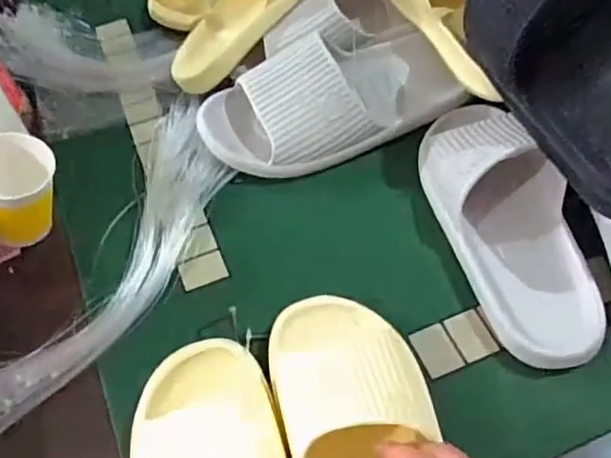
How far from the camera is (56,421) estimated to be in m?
0.45

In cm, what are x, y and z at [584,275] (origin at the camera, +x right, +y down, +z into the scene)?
(21.7, 3.6, 46.2)

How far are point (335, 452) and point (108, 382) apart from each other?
7.22 inches

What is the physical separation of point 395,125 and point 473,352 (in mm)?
228

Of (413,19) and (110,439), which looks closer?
(110,439)

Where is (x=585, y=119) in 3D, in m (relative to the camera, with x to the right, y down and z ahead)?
(0.208, -0.081, 0.442)

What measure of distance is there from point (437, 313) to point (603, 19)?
253 millimetres

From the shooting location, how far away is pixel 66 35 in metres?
0.69

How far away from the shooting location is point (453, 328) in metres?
0.47

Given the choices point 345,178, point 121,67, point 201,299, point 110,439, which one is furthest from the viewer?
point 121,67

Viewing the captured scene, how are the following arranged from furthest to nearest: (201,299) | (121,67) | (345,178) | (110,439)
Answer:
(121,67) > (345,178) > (201,299) > (110,439)

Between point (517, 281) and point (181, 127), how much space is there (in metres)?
0.34

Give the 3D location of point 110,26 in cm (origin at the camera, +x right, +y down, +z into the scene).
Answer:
(-23.4, -24.4, 71.4)

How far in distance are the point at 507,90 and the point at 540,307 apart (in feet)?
0.57

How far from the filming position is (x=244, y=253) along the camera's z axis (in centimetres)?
52.1

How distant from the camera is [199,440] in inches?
16.22

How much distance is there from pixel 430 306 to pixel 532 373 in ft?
0.29

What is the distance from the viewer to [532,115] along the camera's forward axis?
466 millimetres

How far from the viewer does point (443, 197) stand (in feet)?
1.67

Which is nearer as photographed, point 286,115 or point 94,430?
point 94,430

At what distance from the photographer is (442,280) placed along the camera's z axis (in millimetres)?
492

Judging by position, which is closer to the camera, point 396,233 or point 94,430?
point 94,430

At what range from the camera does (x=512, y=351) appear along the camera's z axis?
450mm
